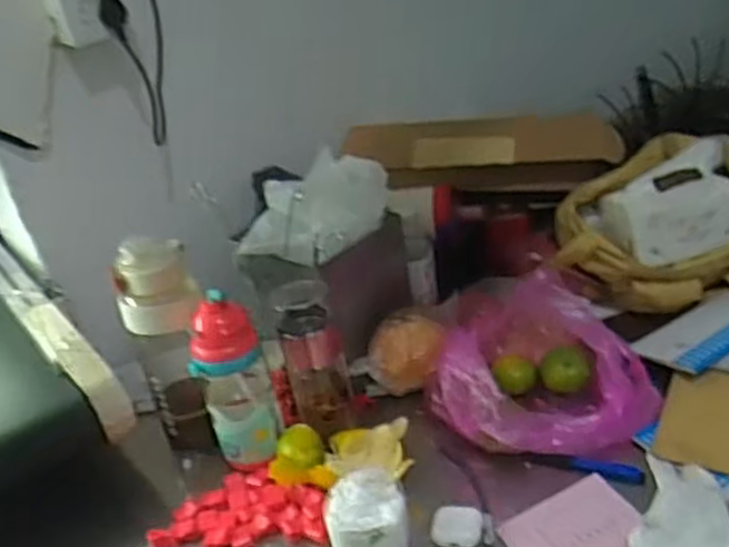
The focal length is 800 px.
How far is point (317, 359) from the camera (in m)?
0.863
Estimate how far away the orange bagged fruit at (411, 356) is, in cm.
97.8
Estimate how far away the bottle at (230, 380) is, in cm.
87.5
